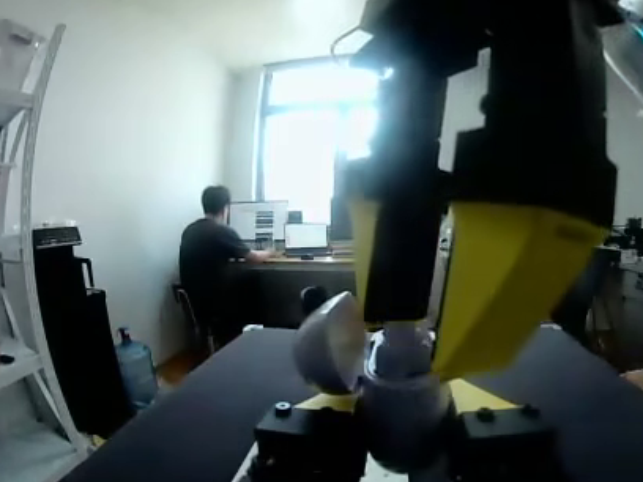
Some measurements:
**What distance is the case at <405, 411> from the camera at?
A. 7 cm
B. 12 cm
C. 5 cm
D. 3 cm**
A.

**Is it the case that the surface at <197, 188> lies farther from the camera than the surface at <141, 122>?
A. No
B. Yes**
B.

**If you measured straight from the case at <405, 411> to the surface at <331, 13> with a ruler, what would you get?
A. 278 cm
B. 494 cm
C. 878 cm**
A.

**Could you estimate how far the surface at <331, 13> is from the camera?
A. 548 cm
B. 345 cm
C. 217 cm
D. 137 cm**
C.

**Not the pixel distance, the real one: how far is the surface at <141, 122> from the surface at <249, 92>?
A. 142 cm
B. 558 cm
C. 224 cm
D. 354 cm**
A.

**Say the depth of the surface at <300, 60>.
A. 861 cm
B. 173 cm
C. 295 cm
D. 504 cm**
C.

**need distance the surface at <300, 60> to the surface at <197, 188>
A. 155 cm
B. 78 cm**
A.

**What distance separates the surface at <612, 82> from the camera?
A. 106 cm
B. 202 cm**
B.

